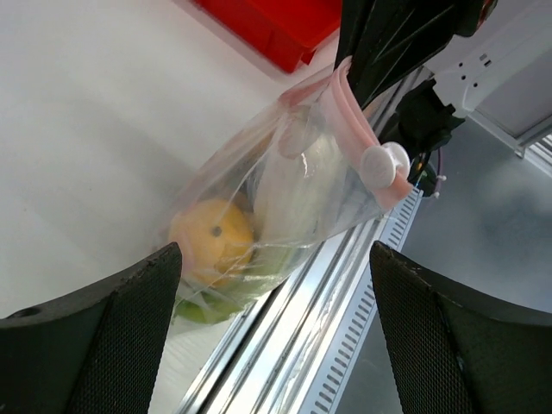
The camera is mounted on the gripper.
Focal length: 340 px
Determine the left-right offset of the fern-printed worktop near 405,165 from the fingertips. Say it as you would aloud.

Not in view

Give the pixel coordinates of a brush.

Not in frame

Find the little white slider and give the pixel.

385,164

